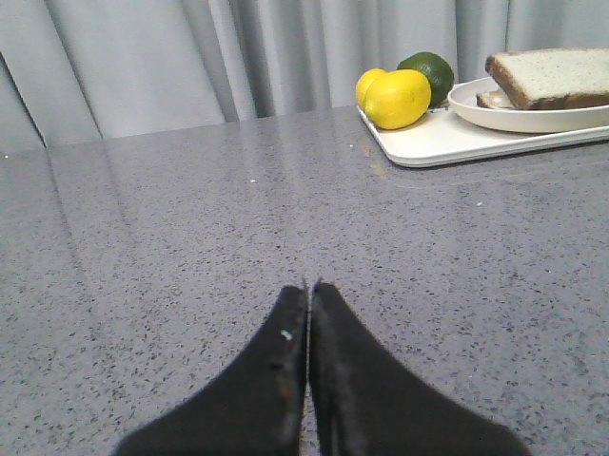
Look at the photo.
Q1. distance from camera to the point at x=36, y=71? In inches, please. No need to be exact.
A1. Around 25 in.

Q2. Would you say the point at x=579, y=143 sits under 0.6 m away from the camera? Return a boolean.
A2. True

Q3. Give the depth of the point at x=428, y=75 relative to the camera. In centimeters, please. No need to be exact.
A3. Its depth is about 55 cm.

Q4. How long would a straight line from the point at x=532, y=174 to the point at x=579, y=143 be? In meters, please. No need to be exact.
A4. Estimated: 0.08 m.

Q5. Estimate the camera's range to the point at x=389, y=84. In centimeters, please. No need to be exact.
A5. Estimated at 50 cm.

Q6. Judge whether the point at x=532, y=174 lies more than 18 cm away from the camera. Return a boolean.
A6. True

